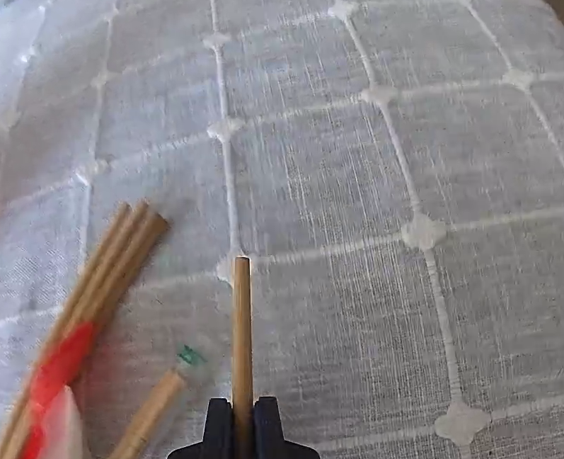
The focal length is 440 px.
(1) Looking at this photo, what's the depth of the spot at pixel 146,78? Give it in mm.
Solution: 227 millimetres
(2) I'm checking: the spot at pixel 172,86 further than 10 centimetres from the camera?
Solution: yes
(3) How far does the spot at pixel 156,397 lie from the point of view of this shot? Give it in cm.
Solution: 14.4 centimetres
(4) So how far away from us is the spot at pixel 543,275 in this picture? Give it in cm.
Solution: 13.9 centimetres
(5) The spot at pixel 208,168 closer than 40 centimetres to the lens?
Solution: yes
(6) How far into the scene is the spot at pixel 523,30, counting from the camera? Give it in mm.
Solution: 192 millimetres
